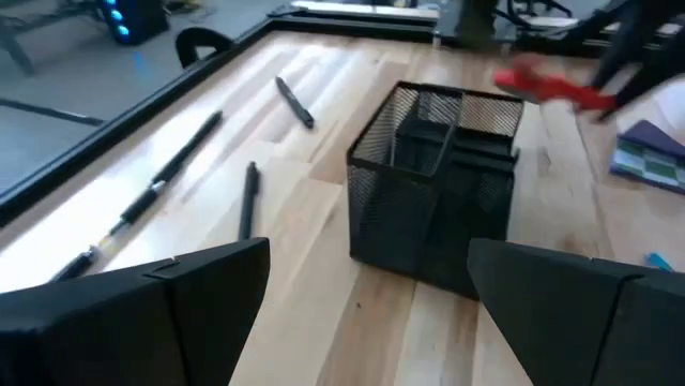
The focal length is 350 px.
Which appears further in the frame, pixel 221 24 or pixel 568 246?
pixel 221 24

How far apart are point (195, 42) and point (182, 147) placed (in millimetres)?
261

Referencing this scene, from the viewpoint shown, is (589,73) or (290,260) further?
(589,73)

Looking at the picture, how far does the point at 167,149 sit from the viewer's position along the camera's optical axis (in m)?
0.384

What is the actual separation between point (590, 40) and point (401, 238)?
0.499 m

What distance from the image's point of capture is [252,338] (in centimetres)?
22.7

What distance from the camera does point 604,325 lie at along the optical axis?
65mm

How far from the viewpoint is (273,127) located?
16.14 inches

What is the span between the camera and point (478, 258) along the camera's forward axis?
10.5 cm

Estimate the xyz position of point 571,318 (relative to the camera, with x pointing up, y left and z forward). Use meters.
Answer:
(-0.026, -0.048, 0.072)

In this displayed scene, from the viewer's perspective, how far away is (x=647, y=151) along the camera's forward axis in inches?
13.40

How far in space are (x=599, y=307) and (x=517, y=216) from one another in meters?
0.250

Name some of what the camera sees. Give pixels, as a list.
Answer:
- organizer [439,183]

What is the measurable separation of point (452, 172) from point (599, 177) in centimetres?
15.4

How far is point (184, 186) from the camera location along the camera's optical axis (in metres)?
0.338

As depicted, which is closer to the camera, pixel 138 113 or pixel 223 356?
pixel 223 356

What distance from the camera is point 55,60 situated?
2.706m

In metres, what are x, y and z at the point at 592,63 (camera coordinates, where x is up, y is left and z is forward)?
(0.192, -0.360, 0.499)
